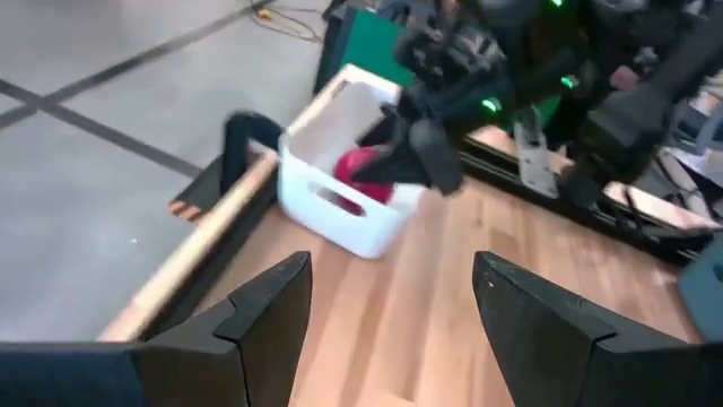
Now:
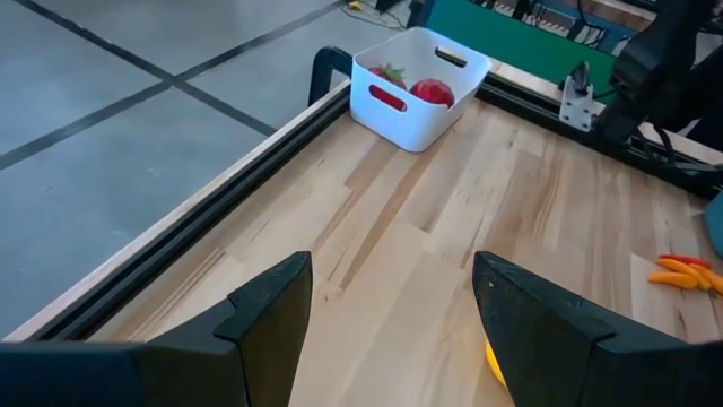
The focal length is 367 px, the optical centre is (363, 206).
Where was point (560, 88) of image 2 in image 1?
[511, 137]
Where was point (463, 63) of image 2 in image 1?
hidden
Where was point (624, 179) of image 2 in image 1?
[597, 250]
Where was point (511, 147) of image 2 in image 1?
[481, 227]
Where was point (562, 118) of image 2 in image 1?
[526, 182]
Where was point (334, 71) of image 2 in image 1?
[253, 141]
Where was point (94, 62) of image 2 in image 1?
out of view
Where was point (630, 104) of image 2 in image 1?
[600, 170]
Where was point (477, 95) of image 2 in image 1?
hidden
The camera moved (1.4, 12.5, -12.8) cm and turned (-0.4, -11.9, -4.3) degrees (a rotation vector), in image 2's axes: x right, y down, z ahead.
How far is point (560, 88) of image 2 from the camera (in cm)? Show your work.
In image 1: (511, 137)
Lens distortion: small
Corrected for the turn = (511, 137) rotated by (0.4, 11.9, 4.3) degrees = (615, 142)
Disparity in x = 615 - 560 = 55 px
Pixels from centre = 615 - 363 = 252 px
Depth = (focal length * move right - pixels from centre * move ahead) / disparity = (367 * 1.4 - 252 * (-12.8)) / 55 = (513.8 - (-3225.6)) / 55 = 3739.4 / 55 = 68.0 cm
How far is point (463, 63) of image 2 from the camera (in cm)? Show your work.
In image 1: hidden, so can't triangulate
Depth by eye: about 55.6 cm
